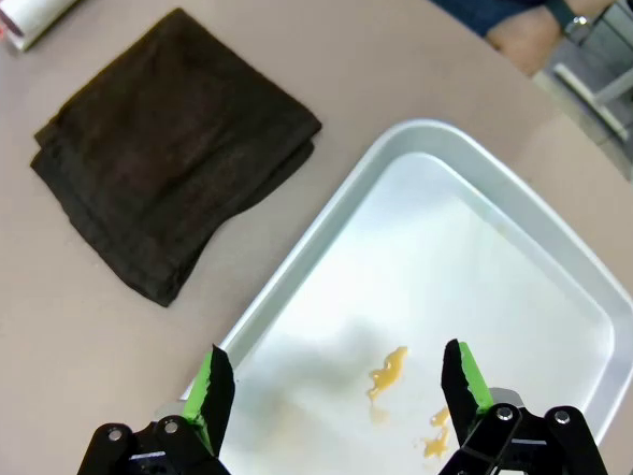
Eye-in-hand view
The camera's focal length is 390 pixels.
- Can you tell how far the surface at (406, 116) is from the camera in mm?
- About 283 millimeters
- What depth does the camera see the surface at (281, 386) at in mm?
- About 237 millimeters
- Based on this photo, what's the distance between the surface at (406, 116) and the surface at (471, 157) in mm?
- About 58 millimeters
